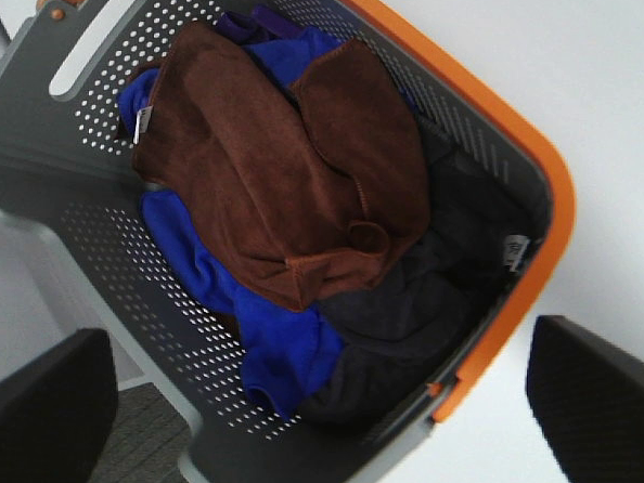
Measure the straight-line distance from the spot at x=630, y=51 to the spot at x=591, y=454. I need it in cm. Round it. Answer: 41 centimeters
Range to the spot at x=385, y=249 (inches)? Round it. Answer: 14 inches.
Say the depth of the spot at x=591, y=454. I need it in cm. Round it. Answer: That's 10 centimeters.
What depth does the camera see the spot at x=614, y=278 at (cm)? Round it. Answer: I'd say 41 centimeters.
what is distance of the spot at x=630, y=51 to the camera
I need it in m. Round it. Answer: 0.42 meters from the camera.
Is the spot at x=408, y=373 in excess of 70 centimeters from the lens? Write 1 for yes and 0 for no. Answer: 0
